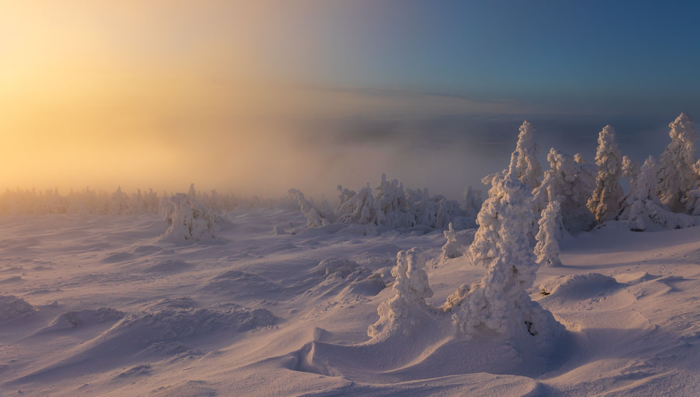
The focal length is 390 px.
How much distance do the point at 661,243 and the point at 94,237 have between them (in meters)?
28.7

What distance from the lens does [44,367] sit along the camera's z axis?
7.88 metres

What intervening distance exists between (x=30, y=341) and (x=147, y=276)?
21.6ft

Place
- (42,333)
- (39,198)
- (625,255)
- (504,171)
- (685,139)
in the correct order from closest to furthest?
(504,171) < (42,333) < (625,255) < (685,139) < (39,198)

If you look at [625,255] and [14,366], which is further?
[625,255]

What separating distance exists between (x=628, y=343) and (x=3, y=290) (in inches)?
713

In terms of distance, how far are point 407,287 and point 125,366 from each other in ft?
19.4

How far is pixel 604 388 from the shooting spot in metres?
4.71

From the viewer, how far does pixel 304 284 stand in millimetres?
14609

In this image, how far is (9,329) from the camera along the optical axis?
32.5 feet

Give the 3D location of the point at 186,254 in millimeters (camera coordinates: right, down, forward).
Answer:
(-8464, 2882, 20172)

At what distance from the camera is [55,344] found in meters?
9.17

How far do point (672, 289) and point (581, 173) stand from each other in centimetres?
991

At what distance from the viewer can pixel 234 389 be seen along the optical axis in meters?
5.54

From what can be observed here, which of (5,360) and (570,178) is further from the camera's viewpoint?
(570,178)

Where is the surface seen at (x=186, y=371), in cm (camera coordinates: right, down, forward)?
(-301, 318, 717)

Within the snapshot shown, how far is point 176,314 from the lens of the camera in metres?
10.2

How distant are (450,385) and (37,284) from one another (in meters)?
15.7

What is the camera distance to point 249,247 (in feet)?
70.5

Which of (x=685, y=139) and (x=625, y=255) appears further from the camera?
(x=685, y=139)

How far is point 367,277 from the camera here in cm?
1398

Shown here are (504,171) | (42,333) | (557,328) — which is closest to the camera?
(557,328)

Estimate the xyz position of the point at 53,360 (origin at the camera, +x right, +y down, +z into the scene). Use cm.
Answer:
(-626, 341, 823)
